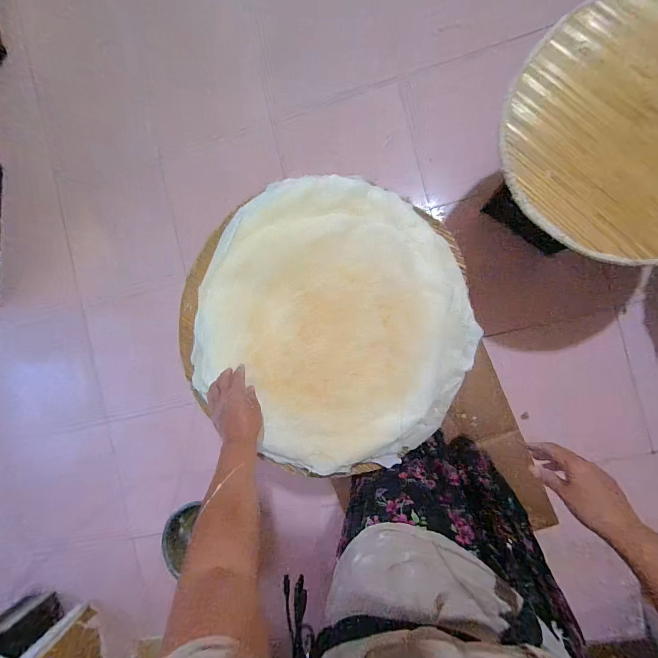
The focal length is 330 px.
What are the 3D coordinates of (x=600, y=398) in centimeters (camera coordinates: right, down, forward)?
(97.1, 24.7, 118.0)

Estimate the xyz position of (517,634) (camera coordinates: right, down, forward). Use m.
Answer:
(0.210, 0.341, 0.368)

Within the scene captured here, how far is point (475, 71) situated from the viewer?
3.374 feet

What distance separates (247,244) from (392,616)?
0.632 m

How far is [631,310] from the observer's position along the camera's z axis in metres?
1.100

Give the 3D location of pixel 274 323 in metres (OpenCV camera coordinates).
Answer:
(-0.113, -0.012, 0.691)

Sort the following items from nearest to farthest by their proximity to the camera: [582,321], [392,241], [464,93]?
[392,241] < [464,93] < [582,321]

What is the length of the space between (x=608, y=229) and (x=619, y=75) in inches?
11.44

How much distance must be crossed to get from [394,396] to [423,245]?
0.988 feet

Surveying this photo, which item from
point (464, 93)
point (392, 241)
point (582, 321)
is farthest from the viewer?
point (582, 321)

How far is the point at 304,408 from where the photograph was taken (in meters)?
0.681

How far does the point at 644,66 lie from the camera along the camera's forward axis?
2.093ft

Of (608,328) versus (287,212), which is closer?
(287,212)

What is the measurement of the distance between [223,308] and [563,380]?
4.202ft

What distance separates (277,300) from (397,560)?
495 mm

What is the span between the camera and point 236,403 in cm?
58.5

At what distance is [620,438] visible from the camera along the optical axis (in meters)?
1.169

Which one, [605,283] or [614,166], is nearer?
[614,166]

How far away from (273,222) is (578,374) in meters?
1.235

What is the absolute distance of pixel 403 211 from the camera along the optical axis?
0.637 m

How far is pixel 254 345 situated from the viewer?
68.7 centimetres

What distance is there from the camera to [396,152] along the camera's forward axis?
124.1 cm

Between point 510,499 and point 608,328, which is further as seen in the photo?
point 608,328
